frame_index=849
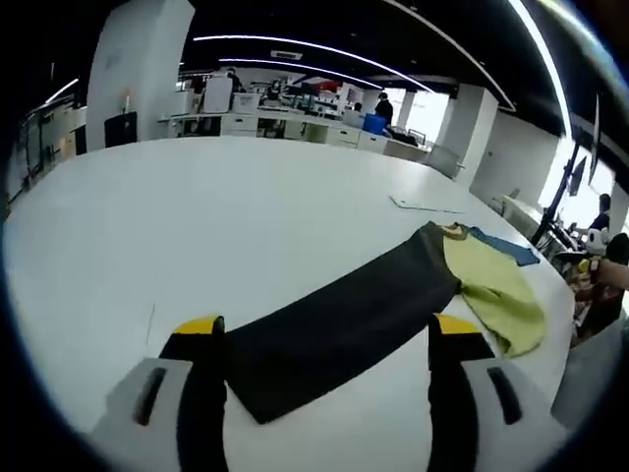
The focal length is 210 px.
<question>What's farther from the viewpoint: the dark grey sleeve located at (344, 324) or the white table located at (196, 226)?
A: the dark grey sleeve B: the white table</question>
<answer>B</answer>
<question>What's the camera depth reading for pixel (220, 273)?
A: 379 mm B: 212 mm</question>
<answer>B</answer>
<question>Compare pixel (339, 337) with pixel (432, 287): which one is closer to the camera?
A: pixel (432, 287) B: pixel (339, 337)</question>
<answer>B</answer>
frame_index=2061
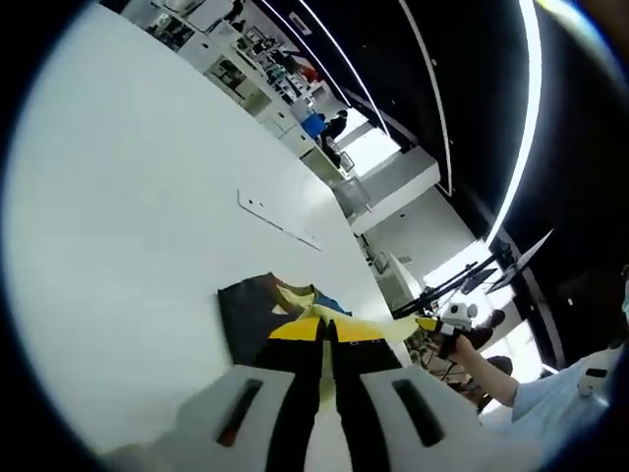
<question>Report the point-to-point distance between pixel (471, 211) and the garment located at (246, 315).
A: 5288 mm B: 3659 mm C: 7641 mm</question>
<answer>A</answer>
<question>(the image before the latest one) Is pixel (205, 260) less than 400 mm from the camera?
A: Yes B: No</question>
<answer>A</answer>
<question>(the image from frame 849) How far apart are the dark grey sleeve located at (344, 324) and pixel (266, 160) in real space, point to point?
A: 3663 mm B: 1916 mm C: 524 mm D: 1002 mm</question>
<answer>C</answer>
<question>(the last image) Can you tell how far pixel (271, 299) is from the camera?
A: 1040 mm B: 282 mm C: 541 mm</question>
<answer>B</answer>
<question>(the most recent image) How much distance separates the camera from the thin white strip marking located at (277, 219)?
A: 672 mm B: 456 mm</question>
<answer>B</answer>
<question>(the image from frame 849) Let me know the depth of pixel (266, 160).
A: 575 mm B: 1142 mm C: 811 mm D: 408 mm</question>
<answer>A</answer>
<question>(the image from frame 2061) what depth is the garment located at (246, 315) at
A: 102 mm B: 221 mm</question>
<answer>B</answer>
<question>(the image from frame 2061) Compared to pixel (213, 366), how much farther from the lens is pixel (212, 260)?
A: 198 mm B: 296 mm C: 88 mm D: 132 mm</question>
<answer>C</answer>
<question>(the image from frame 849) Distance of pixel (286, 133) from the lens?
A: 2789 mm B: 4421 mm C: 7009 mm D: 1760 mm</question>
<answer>B</answer>
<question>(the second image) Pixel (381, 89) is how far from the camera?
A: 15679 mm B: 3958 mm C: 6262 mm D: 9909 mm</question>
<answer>B</answer>
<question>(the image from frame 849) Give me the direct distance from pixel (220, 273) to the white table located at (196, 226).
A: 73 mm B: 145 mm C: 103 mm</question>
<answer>C</answer>
